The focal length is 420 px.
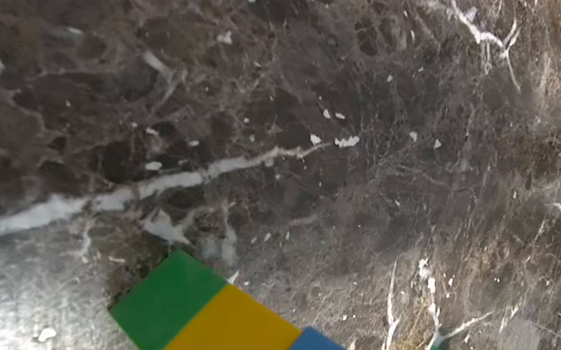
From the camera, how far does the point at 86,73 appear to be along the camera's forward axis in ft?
0.478

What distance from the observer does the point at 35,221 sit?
14.2cm

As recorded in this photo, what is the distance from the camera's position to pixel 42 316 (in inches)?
5.78

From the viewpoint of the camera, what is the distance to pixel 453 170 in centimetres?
28.4

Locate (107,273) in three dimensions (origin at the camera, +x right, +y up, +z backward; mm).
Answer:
(-59, -33, -157)

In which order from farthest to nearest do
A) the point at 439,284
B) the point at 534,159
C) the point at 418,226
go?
the point at 534,159 > the point at 439,284 > the point at 418,226

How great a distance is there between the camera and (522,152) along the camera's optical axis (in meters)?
0.352

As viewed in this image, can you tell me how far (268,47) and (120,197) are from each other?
80 millimetres

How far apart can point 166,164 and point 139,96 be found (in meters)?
0.023

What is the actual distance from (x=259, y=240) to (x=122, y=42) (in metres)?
0.089

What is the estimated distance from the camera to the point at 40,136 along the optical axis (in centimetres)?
14.1

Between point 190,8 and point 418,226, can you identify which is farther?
point 418,226

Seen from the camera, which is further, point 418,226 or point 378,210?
point 418,226

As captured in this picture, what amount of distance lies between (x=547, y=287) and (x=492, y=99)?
297mm

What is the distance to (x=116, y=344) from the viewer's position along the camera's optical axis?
16.1 centimetres

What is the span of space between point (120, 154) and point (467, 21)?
0.228m

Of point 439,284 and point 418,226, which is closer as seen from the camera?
point 418,226

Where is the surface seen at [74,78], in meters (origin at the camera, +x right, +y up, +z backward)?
(-0.061, 0.027, -0.144)

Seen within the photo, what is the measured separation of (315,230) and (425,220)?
10.1cm

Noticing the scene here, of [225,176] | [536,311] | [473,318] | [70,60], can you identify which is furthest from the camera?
[536,311]

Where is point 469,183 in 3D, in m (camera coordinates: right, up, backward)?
(0.146, -0.006, -0.301)

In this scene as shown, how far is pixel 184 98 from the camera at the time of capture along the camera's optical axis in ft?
0.538

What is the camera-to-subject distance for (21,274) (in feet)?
0.466
